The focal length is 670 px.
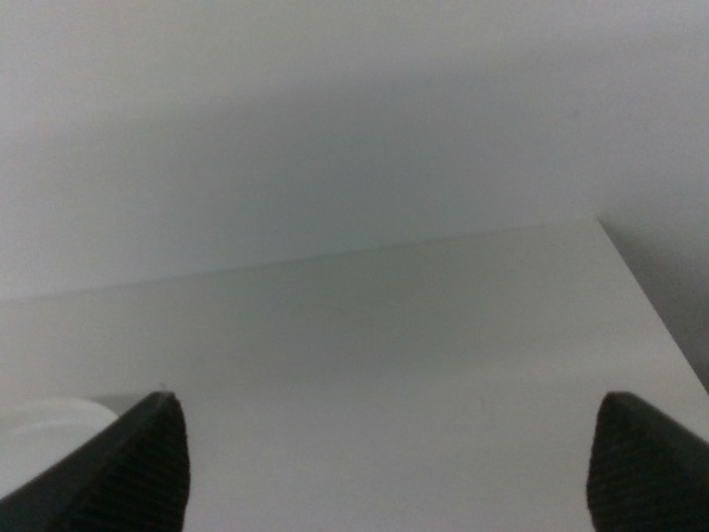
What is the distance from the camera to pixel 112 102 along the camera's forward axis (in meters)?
0.590

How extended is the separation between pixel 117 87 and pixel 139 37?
5.0 centimetres

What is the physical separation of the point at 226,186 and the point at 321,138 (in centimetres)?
10.4

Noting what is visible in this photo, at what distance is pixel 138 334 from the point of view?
621mm

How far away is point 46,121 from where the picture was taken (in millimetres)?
597

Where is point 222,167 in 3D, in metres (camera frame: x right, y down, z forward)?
(-0.125, -0.093, 0.627)

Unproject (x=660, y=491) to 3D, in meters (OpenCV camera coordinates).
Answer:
(0.043, 0.032, 0.096)

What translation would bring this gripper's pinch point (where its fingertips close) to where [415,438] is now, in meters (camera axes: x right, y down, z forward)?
(0.037, 0.087, 0.347)

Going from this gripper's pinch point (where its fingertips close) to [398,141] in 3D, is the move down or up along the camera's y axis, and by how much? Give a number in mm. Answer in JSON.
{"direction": "up", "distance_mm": 149}

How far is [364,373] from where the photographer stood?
52.8cm

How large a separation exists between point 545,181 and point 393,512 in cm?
36.7

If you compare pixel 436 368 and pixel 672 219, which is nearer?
pixel 436 368

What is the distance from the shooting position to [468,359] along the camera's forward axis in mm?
526

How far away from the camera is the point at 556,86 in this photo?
599 mm

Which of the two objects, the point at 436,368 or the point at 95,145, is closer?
the point at 436,368

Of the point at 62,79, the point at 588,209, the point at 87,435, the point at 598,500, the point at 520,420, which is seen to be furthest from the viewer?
the point at 588,209

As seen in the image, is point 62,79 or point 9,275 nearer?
point 62,79

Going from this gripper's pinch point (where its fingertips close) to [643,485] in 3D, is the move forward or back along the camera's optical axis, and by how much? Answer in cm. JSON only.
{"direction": "back", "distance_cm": 1.9}

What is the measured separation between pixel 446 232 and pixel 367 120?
0.477 ft

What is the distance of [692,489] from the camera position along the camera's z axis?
3.45 inches

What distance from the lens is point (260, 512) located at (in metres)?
0.432

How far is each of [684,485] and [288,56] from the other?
537 mm

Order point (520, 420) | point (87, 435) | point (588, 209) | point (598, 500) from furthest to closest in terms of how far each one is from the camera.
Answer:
point (588, 209) → point (87, 435) → point (520, 420) → point (598, 500)

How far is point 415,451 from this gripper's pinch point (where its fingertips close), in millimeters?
353

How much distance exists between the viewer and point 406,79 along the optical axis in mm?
589

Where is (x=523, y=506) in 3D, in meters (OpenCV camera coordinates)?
(0.103, 0.147, 0.410)

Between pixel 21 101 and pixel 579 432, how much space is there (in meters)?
0.530
